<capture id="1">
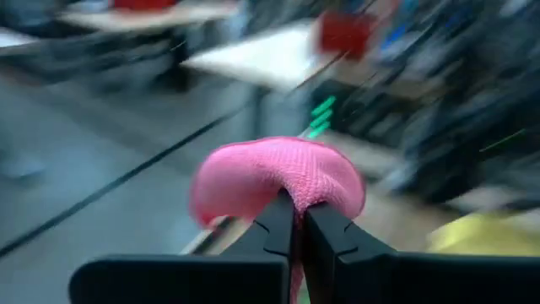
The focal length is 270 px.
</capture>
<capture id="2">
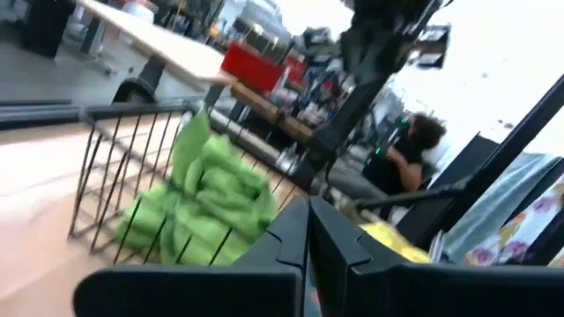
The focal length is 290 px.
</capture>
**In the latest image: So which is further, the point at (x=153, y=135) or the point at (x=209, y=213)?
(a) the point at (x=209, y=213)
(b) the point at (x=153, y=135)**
b

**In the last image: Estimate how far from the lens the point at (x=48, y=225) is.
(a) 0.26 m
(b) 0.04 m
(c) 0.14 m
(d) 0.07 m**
a

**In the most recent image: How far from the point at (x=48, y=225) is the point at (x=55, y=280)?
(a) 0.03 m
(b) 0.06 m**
b

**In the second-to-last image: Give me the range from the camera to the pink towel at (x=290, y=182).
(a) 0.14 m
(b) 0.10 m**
b

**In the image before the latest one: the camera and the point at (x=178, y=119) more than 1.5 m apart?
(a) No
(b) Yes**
b

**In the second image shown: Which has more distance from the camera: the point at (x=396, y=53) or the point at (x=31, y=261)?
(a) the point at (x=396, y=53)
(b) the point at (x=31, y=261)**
a

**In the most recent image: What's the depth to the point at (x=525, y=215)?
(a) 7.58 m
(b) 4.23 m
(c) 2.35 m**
c

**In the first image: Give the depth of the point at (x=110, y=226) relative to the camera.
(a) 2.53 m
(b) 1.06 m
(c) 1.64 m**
c

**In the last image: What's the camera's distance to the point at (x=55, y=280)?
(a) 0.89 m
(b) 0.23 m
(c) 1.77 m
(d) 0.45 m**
b

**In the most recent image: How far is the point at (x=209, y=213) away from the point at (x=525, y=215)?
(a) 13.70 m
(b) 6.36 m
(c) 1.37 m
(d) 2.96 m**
d

